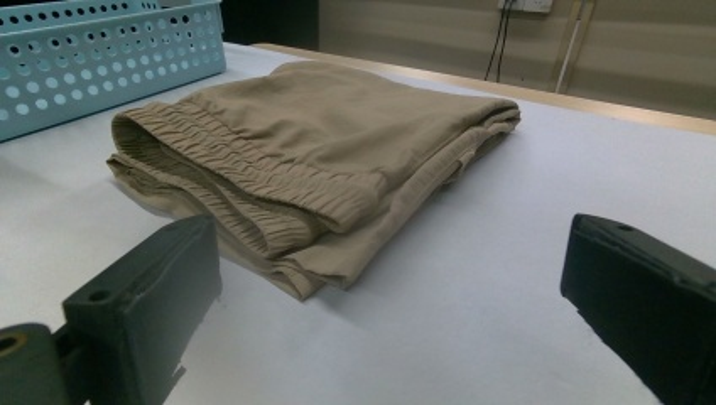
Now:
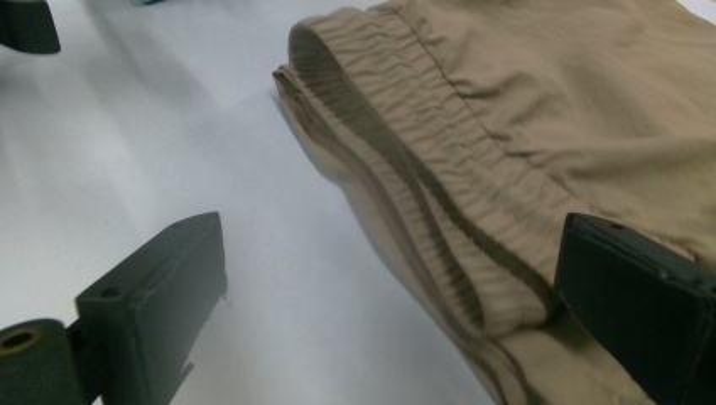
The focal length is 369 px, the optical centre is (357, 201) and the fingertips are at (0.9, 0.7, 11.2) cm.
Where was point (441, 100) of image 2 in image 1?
[228, 141]
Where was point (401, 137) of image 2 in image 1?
[196, 161]
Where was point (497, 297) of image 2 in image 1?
[271, 225]
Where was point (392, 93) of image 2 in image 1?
[190, 140]
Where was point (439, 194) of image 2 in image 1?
[229, 186]
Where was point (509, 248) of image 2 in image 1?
[275, 199]
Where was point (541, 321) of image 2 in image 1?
[308, 236]
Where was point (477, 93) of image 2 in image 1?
[254, 135]
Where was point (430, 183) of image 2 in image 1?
[222, 182]
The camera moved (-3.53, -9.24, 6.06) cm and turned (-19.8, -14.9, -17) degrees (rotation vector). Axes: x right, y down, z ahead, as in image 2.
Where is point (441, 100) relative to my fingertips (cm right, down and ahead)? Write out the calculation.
Same point in image 1: (228, 141)
Lens distortion: small
Corrected for the turn = (228, 141) rotated by (19.8, 14.9, 17) degrees = (363, -21)
Shift in y = -21 - 100 = -121 px
Pixels from centre = -21 - 201 = -222 px
Depth = (focal length * move down - pixels from centre * move ahead) / shift = (369 * (-9.24) - (-222) * 6.06) / (-121) = (-3409.56 - (-1345.32)) / (-121) = -2064.24 / (-121) = 17.1 cm
Right of the camera = (x - centre x) * depth / focal length = (441 - 357) * 17.1 / 369 = 3.9 cm
Down from the camera = (y - centre y) * depth / focal length = (100 - 201) * 17.1 / 369 = -4.7 cm
Offset = (right, down, depth) - fingertips = (3.9, -4.7, 17.1) - (0.9, 0.7, 11.2) = (3.0, -5.4, 5.9) cm
Would the fingertips close on that exact spot? no
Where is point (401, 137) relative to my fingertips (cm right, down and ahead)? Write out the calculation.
Same point in image 1: (196, 161)
Lens distortion: small
Corrected for the turn = (196, 161) rotated by (19.8, 14.9, 17) degrees = (327, -5)
Shift in y = -5 - 137 = -142 px
Pixels from centre = -5 - 201 = -206 px
Depth = (focal length * move down - pixels from centre * move ahead) / shift = (369 * (-9.24) - (-206) * 6.06) / (-142) = (-3409.56 - (-1248.36)) / (-142) = -2161.2 / (-142) = 15.2 cm
Right of the camera = (x - centre x) * depth / focal length = (401 - 357) * 15.2 / 369 = 1.8 cm
Down from the camera = (y - centre y) * depth / focal length = (137 - 201) * 15.2 / 369 = -2.6 cm
Offset = (right, down, depth) - fingertips = (1.8, -2.6, 15.2) - (0.9, 0.7, 11.2) = (0.9, -3.3, 4.0) cm
Would the fingertips close on that exact spot? no
